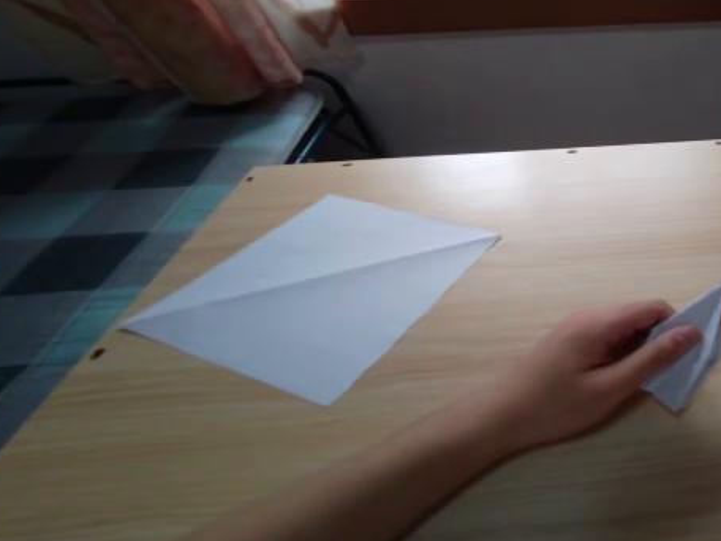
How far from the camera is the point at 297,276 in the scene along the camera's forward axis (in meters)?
0.528

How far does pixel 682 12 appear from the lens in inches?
29.56

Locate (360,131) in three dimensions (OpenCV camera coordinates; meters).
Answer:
(-0.020, -0.387, 1.188)

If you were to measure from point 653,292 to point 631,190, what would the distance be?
0.519 ft

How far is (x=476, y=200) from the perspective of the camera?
53.3cm

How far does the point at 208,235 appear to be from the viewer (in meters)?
0.611

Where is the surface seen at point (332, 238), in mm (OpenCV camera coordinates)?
(-25, -40, 553)

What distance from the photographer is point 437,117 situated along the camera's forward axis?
1.175 m

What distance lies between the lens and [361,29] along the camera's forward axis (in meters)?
1.026

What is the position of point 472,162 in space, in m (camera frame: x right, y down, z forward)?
(0.104, -0.154, 0.582)

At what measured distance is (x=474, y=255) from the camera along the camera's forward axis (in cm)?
47.9

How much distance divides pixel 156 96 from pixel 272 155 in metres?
0.277

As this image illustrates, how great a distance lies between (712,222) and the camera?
0.392m

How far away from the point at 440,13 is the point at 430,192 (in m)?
0.648

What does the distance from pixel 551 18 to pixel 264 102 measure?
0.555 metres

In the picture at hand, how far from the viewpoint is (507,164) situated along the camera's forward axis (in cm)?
56.1

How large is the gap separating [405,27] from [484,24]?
5.78 inches
